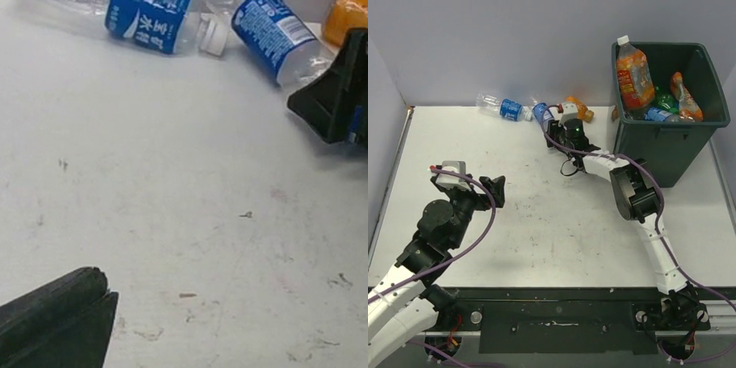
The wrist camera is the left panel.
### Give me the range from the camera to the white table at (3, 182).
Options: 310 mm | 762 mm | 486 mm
486 mm

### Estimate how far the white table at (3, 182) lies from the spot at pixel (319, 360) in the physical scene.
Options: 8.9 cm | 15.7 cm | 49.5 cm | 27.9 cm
27.9 cm

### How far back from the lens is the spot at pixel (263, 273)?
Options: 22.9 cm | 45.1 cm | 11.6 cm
45.1 cm

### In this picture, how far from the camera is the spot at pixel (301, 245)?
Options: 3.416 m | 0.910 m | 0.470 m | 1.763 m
0.470 m

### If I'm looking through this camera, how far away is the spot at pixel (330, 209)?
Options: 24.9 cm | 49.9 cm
49.9 cm

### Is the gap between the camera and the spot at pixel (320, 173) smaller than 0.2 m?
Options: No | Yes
No

